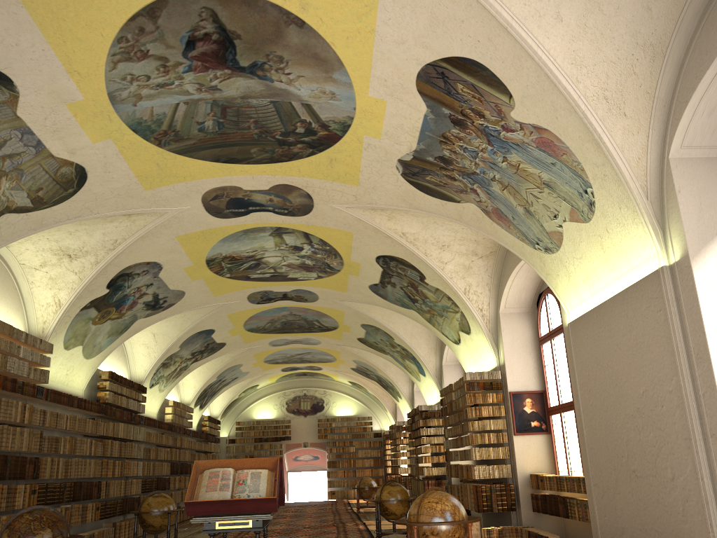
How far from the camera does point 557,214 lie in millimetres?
9488

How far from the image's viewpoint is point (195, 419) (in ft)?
105

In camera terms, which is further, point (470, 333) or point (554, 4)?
point (470, 333)

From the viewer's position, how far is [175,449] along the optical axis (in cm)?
2587

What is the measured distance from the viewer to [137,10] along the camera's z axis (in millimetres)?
7875

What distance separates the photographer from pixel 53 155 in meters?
10.1

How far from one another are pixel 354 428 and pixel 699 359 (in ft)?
107

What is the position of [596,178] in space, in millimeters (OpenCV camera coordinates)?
(3150, -1353, 8203)

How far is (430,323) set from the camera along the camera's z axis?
1857 cm

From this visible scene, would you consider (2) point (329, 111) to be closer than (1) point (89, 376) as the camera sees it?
Yes

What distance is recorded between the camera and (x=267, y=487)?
342 inches

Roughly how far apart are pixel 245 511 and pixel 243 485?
1.14 feet

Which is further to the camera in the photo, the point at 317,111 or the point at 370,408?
the point at 370,408

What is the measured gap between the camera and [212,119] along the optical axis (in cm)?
1044

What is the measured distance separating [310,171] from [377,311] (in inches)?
393

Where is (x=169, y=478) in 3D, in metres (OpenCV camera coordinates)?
(-7.52, 7.84, 24.75)

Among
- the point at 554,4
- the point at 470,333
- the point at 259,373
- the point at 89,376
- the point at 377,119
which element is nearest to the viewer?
the point at 554,4

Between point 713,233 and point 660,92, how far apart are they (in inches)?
71.3

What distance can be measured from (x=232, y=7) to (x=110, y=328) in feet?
38.5

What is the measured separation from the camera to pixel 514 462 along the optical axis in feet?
46.6

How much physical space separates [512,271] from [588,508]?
528 cm

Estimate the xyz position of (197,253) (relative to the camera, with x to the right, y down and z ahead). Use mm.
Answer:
(-4170, -713, 16110)

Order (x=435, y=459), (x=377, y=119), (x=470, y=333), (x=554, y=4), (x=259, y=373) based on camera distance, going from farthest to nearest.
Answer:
(x=259, y=373)
(x=435, y=459)
(x=470, y=333)
(x=377, y=119)
(x=554, y=4)
